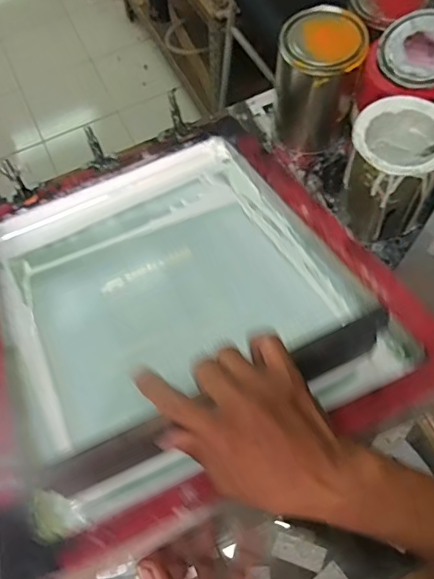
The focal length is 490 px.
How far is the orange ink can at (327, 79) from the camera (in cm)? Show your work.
Endpoints: (335, 6), (291, 151)
Physical size ≈ 20.8 cm
Apparent size = √((335 − 291)² + (151 − 6)²) = 152 px
Distance = focal length × physical size ÷ apparent size = 490 × 20.8 ÷ 152 = 67.1 cm
